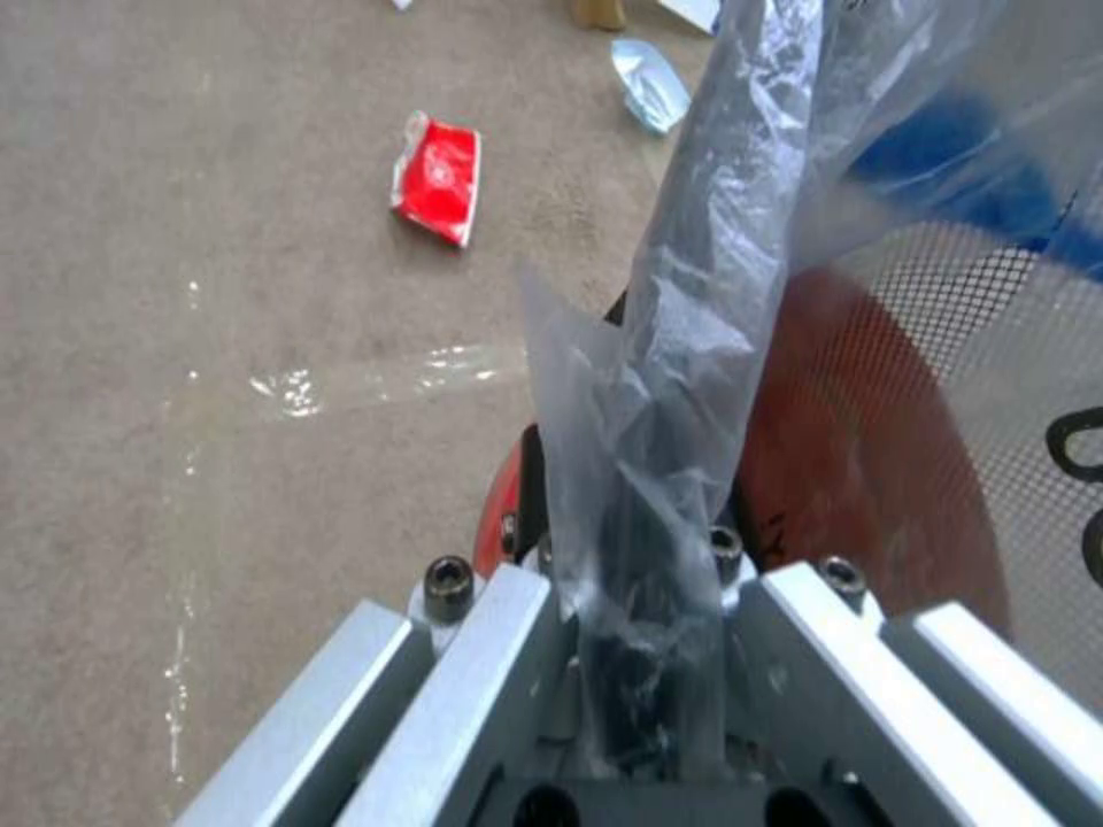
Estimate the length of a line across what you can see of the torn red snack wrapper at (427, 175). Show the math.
True size ≈ 10.1 cm
Endpoints: (394, 166), (477, 190)
Size in pixels = √((477 − 394)² + (190 − 166)²) = 86 px
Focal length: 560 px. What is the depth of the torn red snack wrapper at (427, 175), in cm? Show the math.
Depth = focal length × true size / size in pixels = 560 × 10.1 / 86 = 65.8 cm
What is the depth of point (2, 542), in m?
0.47
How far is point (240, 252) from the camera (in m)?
0.62
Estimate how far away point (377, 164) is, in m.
0.71
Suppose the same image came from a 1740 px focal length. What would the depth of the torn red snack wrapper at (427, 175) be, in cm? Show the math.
Depth = focal length × true size / size in pixels = 1740 × 10.1 / 86 = 204.3 cm
